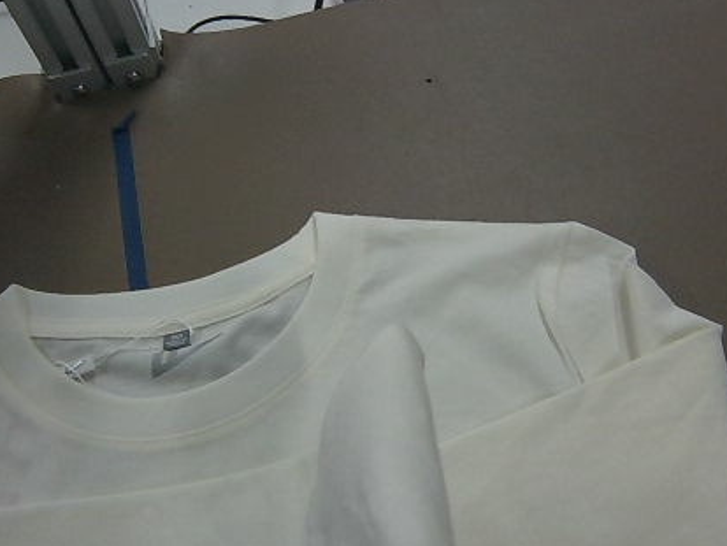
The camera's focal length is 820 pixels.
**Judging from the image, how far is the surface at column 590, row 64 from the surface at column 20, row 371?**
Roughly 36.0 centimeters.

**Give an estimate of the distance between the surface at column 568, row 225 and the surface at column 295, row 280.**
Roughly 14.5 centimeters.

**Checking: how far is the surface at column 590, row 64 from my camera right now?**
Roughly 48.0 centimeters.

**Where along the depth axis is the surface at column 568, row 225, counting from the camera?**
Roughly 42.5 centimeters.

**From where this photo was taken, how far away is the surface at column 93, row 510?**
Roughly 38.2 centimeters.

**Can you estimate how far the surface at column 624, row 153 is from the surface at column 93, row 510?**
Roughly 32.8 centimeters.

